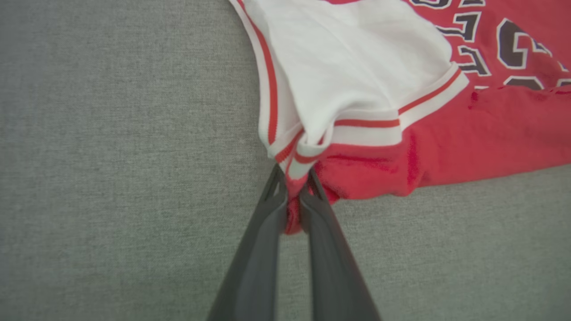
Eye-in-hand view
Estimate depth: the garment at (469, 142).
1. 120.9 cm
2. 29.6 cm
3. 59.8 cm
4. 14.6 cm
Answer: 4.
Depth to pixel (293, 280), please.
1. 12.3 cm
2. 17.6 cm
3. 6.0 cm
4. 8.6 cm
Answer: 1.
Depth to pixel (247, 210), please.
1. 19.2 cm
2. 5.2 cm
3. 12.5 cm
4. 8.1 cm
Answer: 3.
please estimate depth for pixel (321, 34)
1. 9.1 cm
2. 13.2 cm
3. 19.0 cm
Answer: 2.
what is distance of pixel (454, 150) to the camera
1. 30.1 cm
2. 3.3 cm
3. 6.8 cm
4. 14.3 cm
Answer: 4.
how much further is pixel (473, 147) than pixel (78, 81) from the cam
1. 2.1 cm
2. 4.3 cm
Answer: 1.
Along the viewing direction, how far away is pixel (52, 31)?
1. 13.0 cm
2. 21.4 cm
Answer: 1.
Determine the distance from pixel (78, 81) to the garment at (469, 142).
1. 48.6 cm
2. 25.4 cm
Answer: 2.
